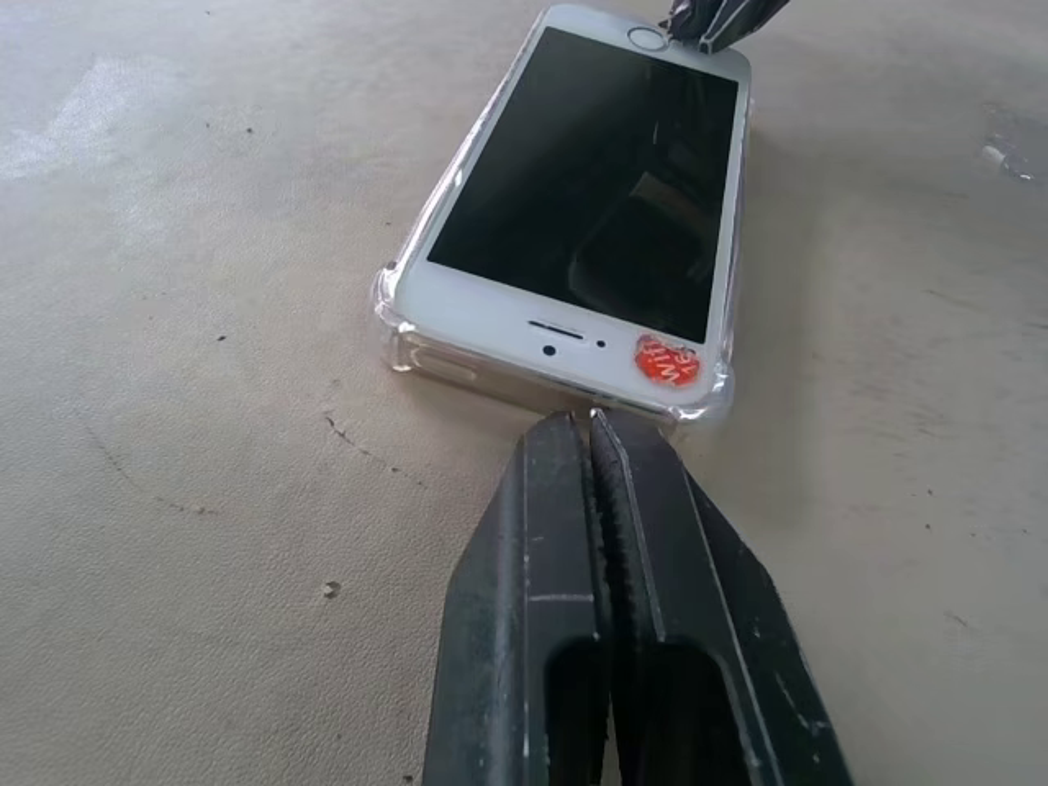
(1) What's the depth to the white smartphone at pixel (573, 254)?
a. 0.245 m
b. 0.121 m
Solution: b. 0.121 m
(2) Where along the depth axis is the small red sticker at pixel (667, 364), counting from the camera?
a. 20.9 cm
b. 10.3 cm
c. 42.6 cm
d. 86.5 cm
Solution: b. 10.3 cm
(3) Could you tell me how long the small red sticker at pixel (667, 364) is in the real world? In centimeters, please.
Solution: 1.0 cm
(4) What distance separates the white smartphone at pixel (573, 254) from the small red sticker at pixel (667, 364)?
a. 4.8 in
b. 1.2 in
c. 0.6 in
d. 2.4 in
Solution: b. 1.2 in
